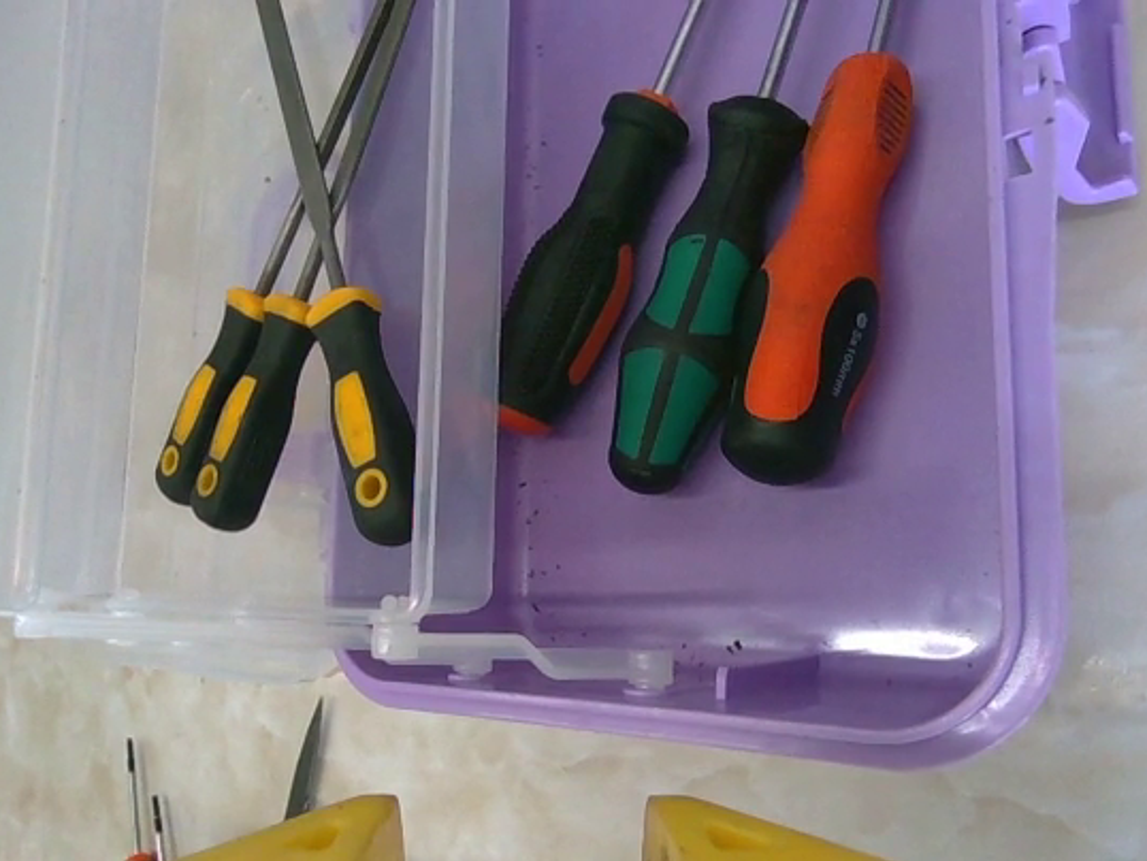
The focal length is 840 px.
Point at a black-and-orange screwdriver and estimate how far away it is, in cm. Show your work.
Position in the image: (809, 318)
Edges: (783, 485), (854, 56)
Span in the image = sqrt((854 - 783)^2 + (485 - 56)^2) = 435 px
True span: about 10.1 cm
Distance from the camera = focal length * true span / span in the image = 840 * 10.1 / 435 = 19.5 cm
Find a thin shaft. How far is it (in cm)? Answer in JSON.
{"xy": [293, 122], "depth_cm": 21.7}
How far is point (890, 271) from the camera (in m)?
0.20
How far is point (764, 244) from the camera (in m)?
0.21
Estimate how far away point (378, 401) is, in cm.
18.3
